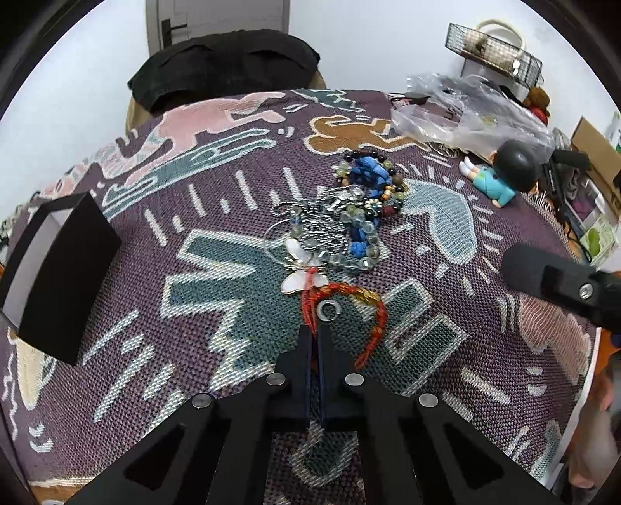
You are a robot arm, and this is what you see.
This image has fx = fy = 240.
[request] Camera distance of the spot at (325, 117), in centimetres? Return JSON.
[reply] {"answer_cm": 29.9}
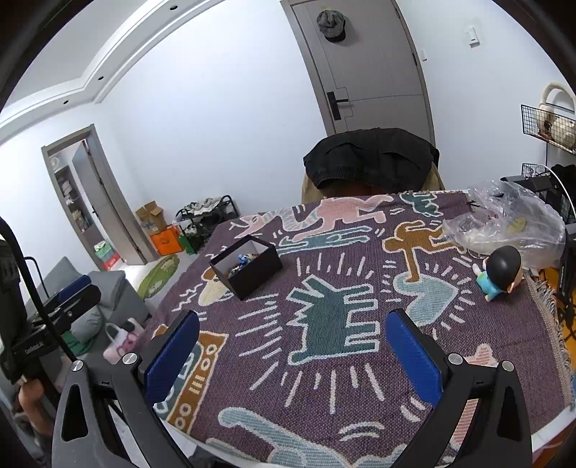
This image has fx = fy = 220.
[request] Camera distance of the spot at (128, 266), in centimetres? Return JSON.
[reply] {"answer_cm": 279.9}
